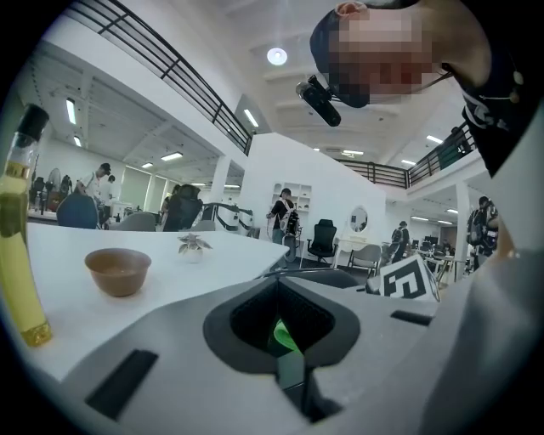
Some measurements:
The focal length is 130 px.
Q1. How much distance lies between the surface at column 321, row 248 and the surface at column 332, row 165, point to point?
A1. 1.96 m.

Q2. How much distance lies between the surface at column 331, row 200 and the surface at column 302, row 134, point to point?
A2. 4.91 m.

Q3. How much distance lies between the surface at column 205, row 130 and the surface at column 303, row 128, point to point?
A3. 5.05 m.

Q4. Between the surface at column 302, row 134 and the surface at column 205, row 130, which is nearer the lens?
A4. The surface at column 205, row 130.

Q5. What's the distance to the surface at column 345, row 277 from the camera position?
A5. 0.30 m.

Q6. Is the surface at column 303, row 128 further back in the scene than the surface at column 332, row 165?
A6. Yes.

